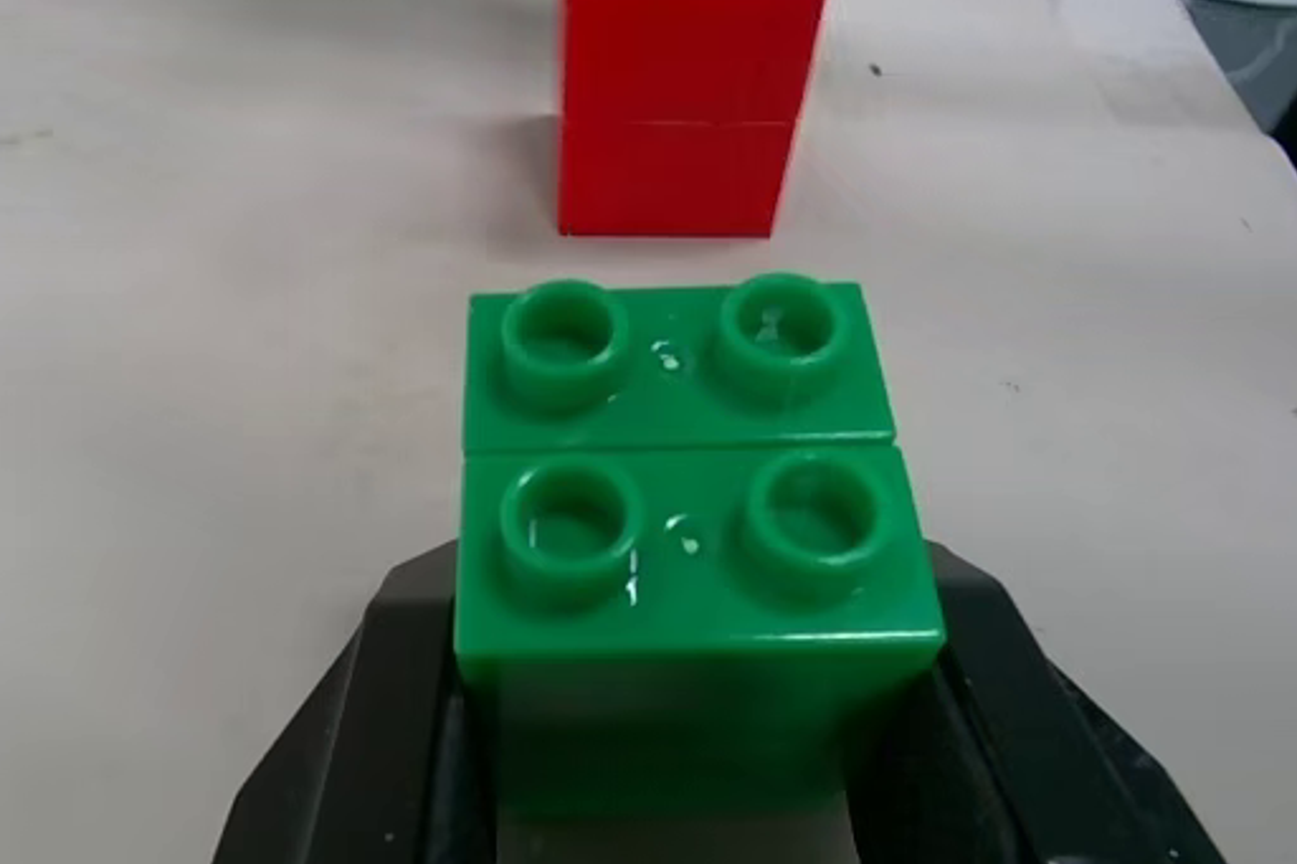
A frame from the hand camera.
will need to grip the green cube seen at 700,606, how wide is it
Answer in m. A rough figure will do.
0.03
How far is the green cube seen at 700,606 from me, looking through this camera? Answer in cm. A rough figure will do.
7
